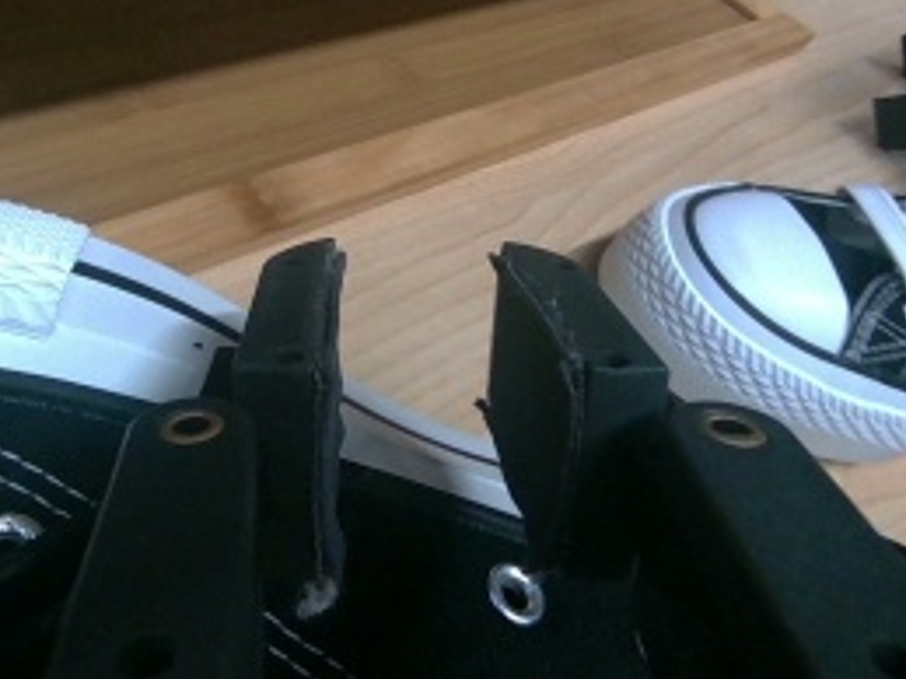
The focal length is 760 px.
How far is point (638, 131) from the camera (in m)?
0.310
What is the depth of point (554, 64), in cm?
31.9
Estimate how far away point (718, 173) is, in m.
0.303
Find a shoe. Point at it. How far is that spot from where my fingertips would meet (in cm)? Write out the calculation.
Where the fingertips would meet: at (411, 334), depth ≈ 11.4 cm
Shoe: at (869, 313), depth ≈ 19.8 cm
Forward = object depth - fingertip depth = 19.8 - 11.4 = 8.4 cm
Right of the fingertips ≈ 12.8 cm
Down from the fingertips ≈ 0.0 cm
Distance = √(forward² + right² + down²) = √(8.4² + 12.8² + 0.0²) = 15.3 cm
